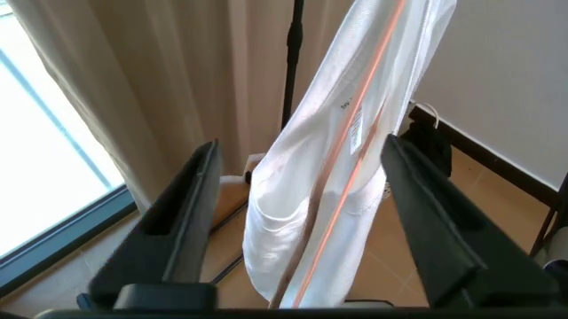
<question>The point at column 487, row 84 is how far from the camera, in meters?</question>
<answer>About 1.274 meters.</answer>
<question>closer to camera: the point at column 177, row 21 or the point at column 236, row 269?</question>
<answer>The point at column 177, row 21.</answer>
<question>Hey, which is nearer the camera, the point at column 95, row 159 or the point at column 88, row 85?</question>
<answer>The point at column 88, row 85.</answer>
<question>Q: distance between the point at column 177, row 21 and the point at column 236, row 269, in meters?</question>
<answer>About 0.860 meters.</answer>
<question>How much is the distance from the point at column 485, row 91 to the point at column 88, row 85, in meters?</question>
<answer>About 1.510 meters.</answer>
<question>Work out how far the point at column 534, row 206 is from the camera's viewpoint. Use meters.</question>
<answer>About 1.348 meters.</answer>
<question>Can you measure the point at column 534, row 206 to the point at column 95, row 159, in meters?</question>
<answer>About 1.912 meters.</answer>
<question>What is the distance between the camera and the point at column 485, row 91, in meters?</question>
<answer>About 1.296 meters.</answer>
